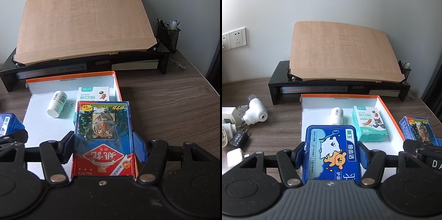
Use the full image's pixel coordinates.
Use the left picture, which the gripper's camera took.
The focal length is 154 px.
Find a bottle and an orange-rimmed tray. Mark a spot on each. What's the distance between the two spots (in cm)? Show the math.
Bottle: at (58, 104), depth ≈ 31.3 cm
Orange-rimmed tray: at (116, 85), depth ≈ 32.7 cm
Difference across the image ≈ 13.0 cm
Depth difference = 32.7 - 31.3 = 1.4 cm
Straight-line distance = √(difference across the image² + depth difference²) = √(13.0² + 1.4²) = 13.1 cm
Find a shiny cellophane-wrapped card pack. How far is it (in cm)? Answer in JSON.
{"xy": [104, 138], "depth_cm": 13.0}
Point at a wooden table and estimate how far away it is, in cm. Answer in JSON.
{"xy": [173, 97], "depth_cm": 35.8}
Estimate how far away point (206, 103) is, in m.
0.335
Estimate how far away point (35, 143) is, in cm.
27.7
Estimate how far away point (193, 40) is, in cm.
58.9
